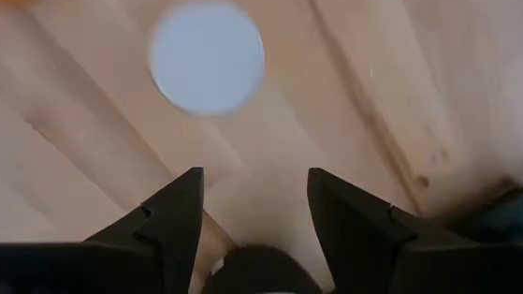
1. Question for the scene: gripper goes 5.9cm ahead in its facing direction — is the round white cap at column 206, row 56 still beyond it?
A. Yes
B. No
B
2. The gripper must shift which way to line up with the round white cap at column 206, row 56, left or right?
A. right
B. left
B
